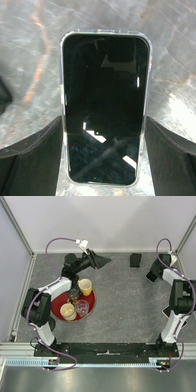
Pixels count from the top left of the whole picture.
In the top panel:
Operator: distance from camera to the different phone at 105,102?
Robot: Around 0.137 metres.
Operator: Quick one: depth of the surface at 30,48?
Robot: 0.200 metres from the camera.
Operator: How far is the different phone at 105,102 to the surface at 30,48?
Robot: It's about 0.128 metres.
